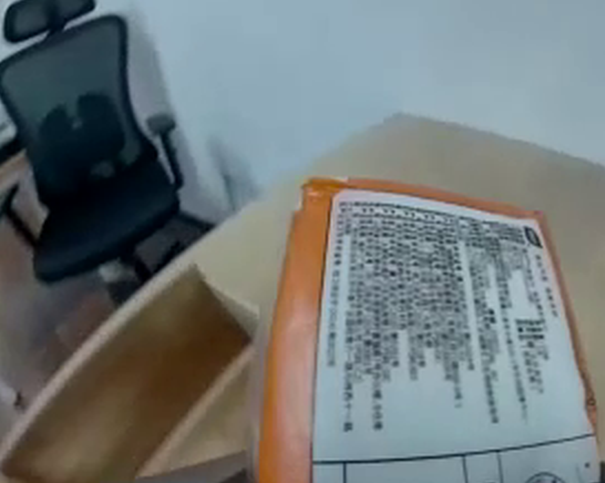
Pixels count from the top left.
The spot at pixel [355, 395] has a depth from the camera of 8.2 cm.
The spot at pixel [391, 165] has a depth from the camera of 52.6 cm.
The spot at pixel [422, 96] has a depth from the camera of 66.6 cm.
